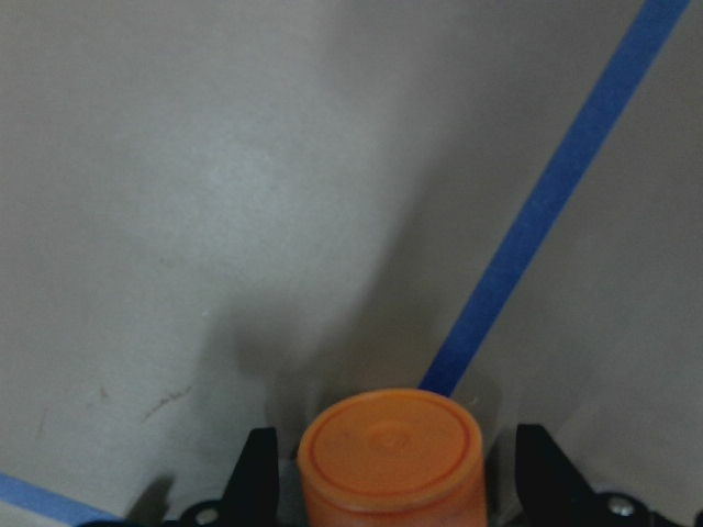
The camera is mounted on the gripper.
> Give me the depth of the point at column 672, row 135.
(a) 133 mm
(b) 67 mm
a
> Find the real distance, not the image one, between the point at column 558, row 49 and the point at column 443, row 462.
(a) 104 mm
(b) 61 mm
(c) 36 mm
a
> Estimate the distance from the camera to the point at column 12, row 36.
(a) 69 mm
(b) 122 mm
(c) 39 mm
b
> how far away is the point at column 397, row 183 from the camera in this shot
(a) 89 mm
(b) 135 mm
b
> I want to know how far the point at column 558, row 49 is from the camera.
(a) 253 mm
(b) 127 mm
b
